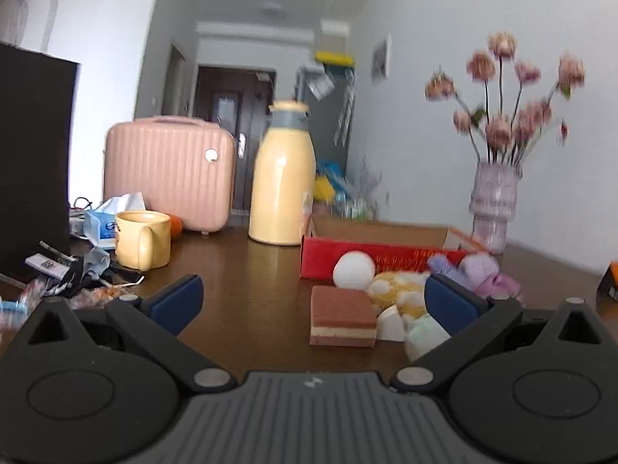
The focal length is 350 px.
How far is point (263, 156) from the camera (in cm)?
75.2
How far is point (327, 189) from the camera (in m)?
2.950
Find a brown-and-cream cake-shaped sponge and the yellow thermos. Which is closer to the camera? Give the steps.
Brown-and-cream cake-shaped sponge: pixel (343, 316), depth ≈ 35.3 cm
Yellow thermos: pixel (281, 177), depth ≈ 73.7 cm
Depths: 35.3 < 73.7
Closer: brown-and-cream cake-shaped sponge
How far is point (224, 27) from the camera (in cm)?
440.6
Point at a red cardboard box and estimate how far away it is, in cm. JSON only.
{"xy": [382, 251], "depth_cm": 53.7}
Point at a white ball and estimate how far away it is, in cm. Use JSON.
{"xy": [354, 271], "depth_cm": 49.0}
